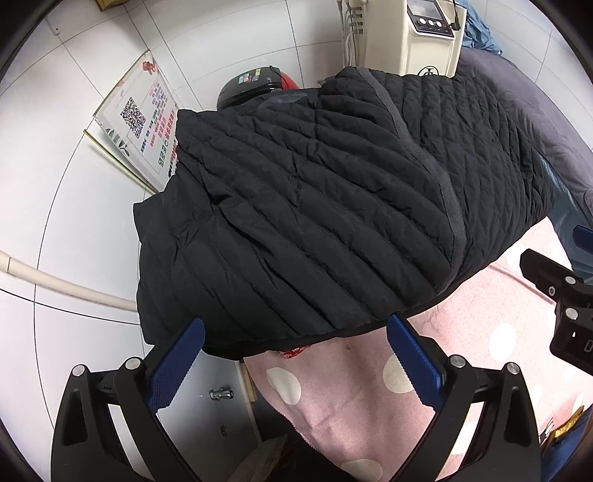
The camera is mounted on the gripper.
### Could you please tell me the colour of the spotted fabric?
The spotted fabric is pink with pale spots.

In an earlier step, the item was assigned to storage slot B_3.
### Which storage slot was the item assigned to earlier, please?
Storage slot B_3.

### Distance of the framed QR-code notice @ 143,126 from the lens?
Roughly 20.6 inches

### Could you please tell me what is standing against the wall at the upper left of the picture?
It is a sign with a QR code and printed writing on it.

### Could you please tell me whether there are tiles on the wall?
Yes, there are tiles on the wall.

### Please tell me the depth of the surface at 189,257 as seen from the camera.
Roughly 5.8 inches

